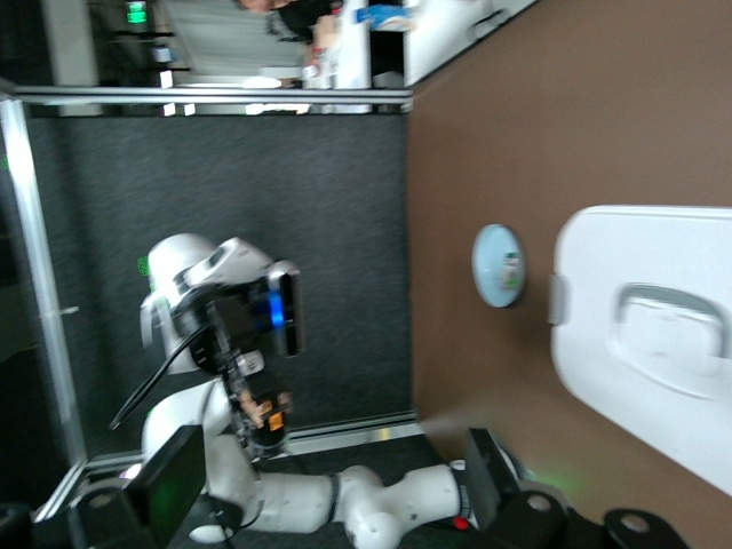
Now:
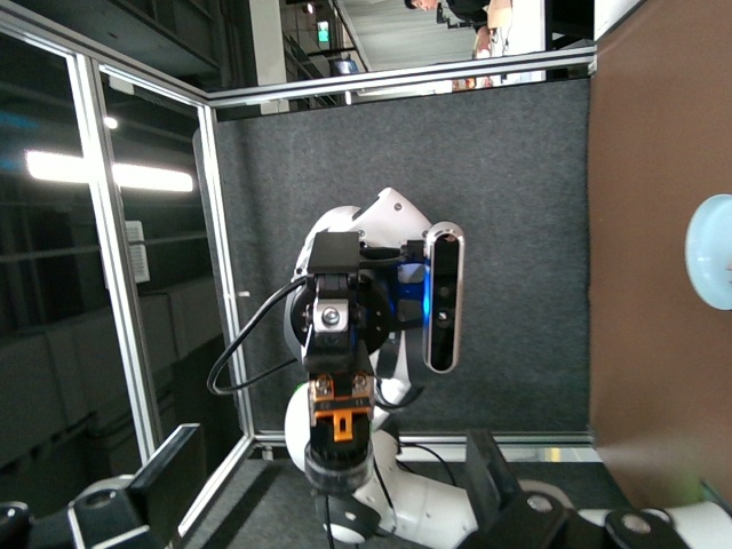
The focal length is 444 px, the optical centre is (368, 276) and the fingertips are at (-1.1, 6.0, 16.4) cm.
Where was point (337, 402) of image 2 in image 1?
[273, 411]
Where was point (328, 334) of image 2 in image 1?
[252, 375]
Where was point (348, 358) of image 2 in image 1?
[270, 385]
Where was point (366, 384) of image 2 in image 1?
[285, 397]
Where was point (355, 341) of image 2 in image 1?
[268, 374]
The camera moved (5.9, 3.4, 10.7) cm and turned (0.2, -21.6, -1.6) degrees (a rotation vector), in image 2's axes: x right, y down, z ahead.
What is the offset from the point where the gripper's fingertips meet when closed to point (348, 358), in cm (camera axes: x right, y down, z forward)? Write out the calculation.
In image 1: (270, 385)
Lens distortion: small
Corrected for the turn = (270, 385) rotated by (-0.2, 21.6, 1.6) degrees = (436, 385)
Disparity in x = 436 - 348 = 88 px
Pixels from centre = 436 - 368 = 68 px
Depth = (focal length × move right - pixels from centre × move ahead) / disparity = (444 × 5.9 - 68 × 10.7) / 88 = (2619.6 - 727.6) / 88 = 1892 / 88 = 21.5 cm
Right of the camera = (x - centre x) × depth / focal length = (348 - 368) × 21.5 / 444 = -1.0 cm
Down from the camera = (y - centre y) × depth / focal length = (358 - 276) × 21.5 / 444 = 4.0 cm
From the fingertips = (right, down, depth) - fingertips = (-1.0, 4.0, 21.5) - (-1.1, 6.0, 16.4) = (0.1, -2.0, 5.1) cm
Between the fingers? no
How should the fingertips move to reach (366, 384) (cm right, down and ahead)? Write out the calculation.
In image 1: (285, 397)
Lens distortion: small
Corrected for the turn = (285, 397) rotated by (-0.2, 21.6, 1.6) degrees = (451, 399)
Disparity in x = 451 - 366 = 85 px
Pixels from centre = 451 - 368 = 83 px
Depth = (focal length × move right - pixels from centre × move ahead) / disparity = (444 × 5.9 - 83 × 10.7) / 85 = (2619.6 - 888.1) / 85 = 1731.5 / 85 = 20.4 cm
Right of the camera = (x - centre x) × depth / focal length = (366 - 368) × 20.4 / 444 = -0.1 cm
Down from the camera = (y - centre y) × depth / focal length = (384 - 276) × 20.4 / 444 = 5.0 cm
From the fingertips = (right, down, depth) - fingertips = (-0.1, 5.0, 20.4) - (-1.1, 6.0, 16.4) = (1.0, -1.0, 4.0) cm
Between the fingers? no
